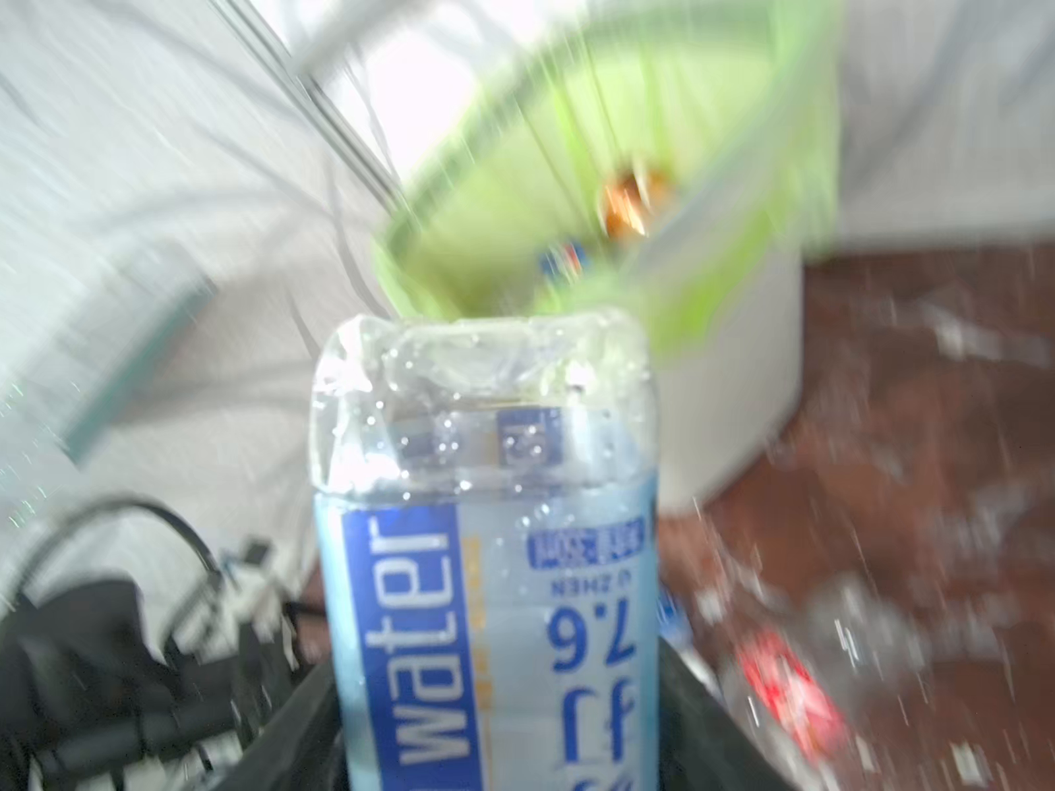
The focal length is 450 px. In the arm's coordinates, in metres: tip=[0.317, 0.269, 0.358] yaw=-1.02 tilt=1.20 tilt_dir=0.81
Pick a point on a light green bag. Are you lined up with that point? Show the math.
Light green bag: at (699, 89)
Going straight down, the gripper lands at: (491, 654)
Error right in the picture ≈ 0.109 m
Error up in the picture ≈ 0.305 m
Picture right, in the arm's axes = (cos(yaw), sin(yaw)) = (cos(-1.02), sin(-1.02)) = (0.523, -0.852)
Picture up, in the arm's axes = (-sin(yaw), cos(yaw)) = (0.852, 0.523)
Move = error right · picture right + error up · picture up = 0.109 · (0.523, -0.852) + 0.305 · (0.852, 0.523) = (0.317, 0.067) m
Goal = tip + move = (0.317, 0.269) + (0.317, 0.067) = (0.634, 0.336) m
Length of the move = √(0.317² + 0.067²) = 0.324 m
Lined up (within 0.02 m)? 0.324 ≥ 0.02, so no
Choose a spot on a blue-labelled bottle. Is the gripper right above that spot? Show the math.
Blue-labelled bottle: at (492, 668)
Going straight down, the gripper lands at: (491, 654)
Error right in the picture ≈ 0.021 m
Error up in the picture ≈ -0.008 m
Picture right, in the arm's axes = (cos(yaw), sin(yaw)) = (cos(-1.02), sin(-1.02)) = (0.523, -0.852)
Picture up, in the arm's axes = (-sin(yaw), cos(yaw)) = (0.852, 0.523)
Move = error right · picture right + error up · picture up = 0.021 · (0.523, -0.852) + (-0.008) · (0.852, 0.523) = (0.004, -0.022) m
Goal = tip + move = (0.317, 0.269) + (0.004, -0.022) = (0.321, 0.247) m
Length of the move = √(0.004² + (-0.022)²) = 0.022 m
Lined up (within 0.02 m)? 0.022 ≥ 0.02, so no
